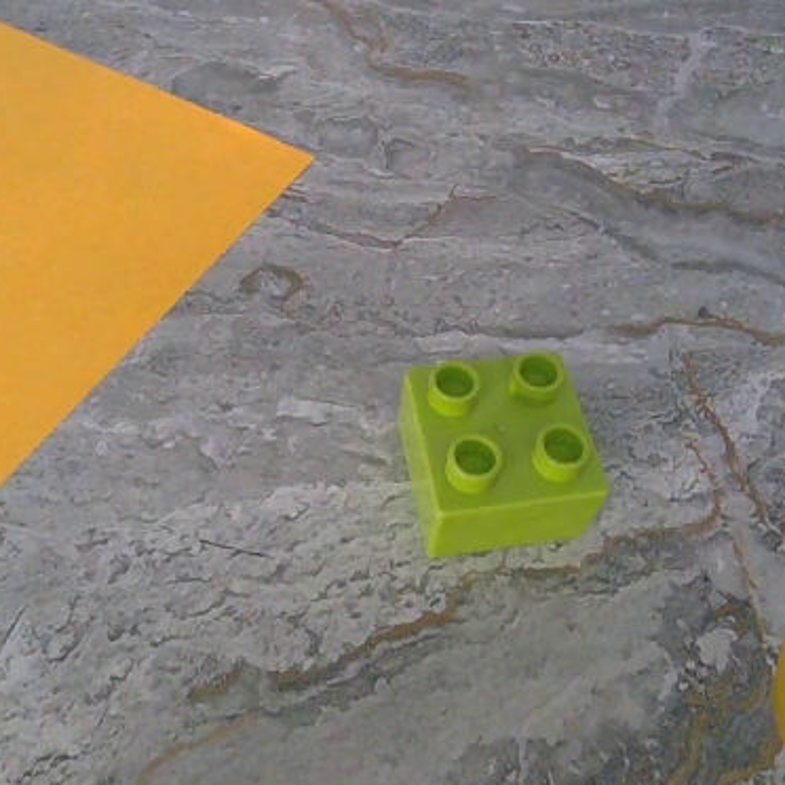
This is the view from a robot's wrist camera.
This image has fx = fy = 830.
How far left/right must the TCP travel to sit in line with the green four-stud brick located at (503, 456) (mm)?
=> It comes to 25 mm right.
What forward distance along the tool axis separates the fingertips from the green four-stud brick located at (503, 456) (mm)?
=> 58 mm ahead.
